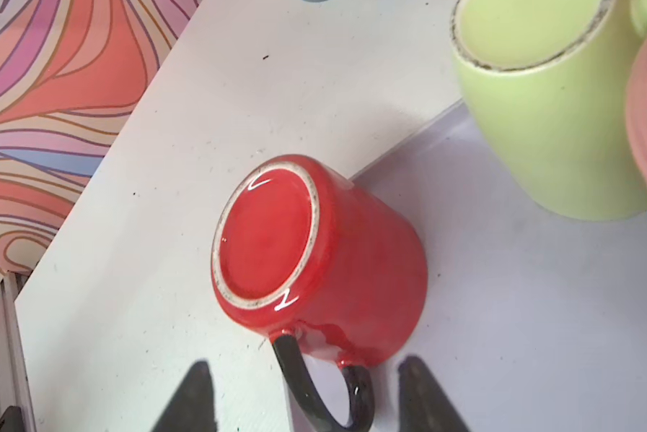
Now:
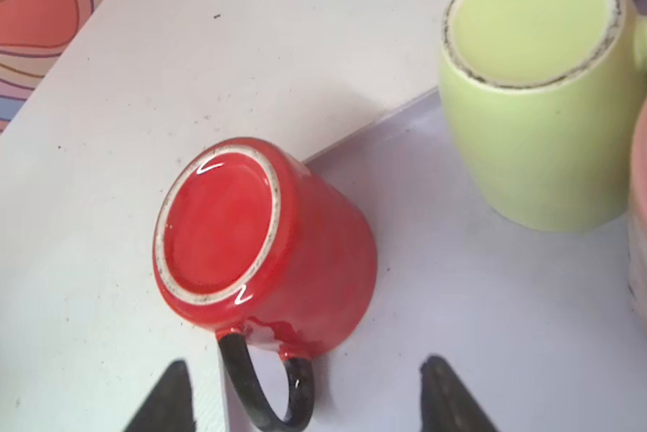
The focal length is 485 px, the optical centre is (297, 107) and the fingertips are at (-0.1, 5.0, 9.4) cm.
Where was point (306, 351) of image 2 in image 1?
[362, 358]
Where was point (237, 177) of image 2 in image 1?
[282, 190]
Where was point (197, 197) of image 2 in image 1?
[247, 212]
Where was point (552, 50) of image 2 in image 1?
[551, 30]
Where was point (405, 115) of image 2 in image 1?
[442, 123]
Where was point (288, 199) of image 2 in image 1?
[327, 205]
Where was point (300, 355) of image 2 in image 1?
[357, 363]
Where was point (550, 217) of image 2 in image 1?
[591, 204]
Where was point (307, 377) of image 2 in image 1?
[366, 384]
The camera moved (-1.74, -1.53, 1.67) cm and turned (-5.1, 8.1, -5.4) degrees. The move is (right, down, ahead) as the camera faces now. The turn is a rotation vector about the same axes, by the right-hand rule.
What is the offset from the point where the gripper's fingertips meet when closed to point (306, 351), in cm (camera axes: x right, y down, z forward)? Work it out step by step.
Same point in image 1: (362, 358)
Lens distortion: small
With the camera's turn undone = (362, 358) rotated by (5.1, -8.1, 5.4) degrees = (271, 306)
Disparity in y = 306 - 351 = -45 px
Pixels from centre = 306 - 107 = 199 px
Depth = (focal length * move down - pixels from centre * move ahead) / disparity = (485 * (-1.53) - 199 * 1.67) / (-45) = (-742.05 - 332.33) / (-45) = -1074.38 / (-45) = 23.9 cm
Right of the camera: about 0.5 cm
Down from the camera: about 11.2 cm
From the fingertips = (right, down, depth) - fingertips = (0.5, 11.2, 23.9) - (-0.1, 5.0, 9.4) = (0.6, 6.2, 14.5) cm
Between the fingers? no
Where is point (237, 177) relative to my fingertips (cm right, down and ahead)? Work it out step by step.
Same point in image 1: (282, 190)
Lens distortion: small
With the camera's turn undone = (282, 190) rotated by (5.1, -8.1, 5.4) degrees = (207, 142)
Disparity in y = 142 - 177 = -35 px
Pixels from centre = 142 - 107 = 35 px
Depth = (focal length * move down - pixels from centre * move ahead) / disparity = (485 * (-1.53) - 35 * 1.67) / (-35) = (-742.05 - 58.45) / (-35) = -800.5 / (-35) = 22.9 cm
Right of the camera: about -2.8 cm
Down from the camera: about 3.1 cm
From the fingertips = (right, down, depth) - fingertips = (-2.8, 3.1, 22.9) - (-0.1, 5.0, 9.4) = (-2.7, -1.9, 13.5) cm
Between the fingers? no
